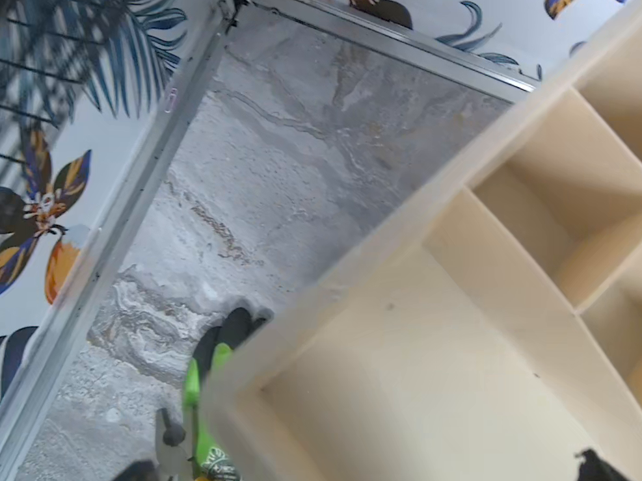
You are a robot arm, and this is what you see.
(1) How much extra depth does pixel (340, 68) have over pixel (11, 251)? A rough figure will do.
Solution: 10 cm
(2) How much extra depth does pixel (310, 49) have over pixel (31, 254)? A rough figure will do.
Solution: 9 cm
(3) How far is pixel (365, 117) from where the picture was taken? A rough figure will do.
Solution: 45 cm
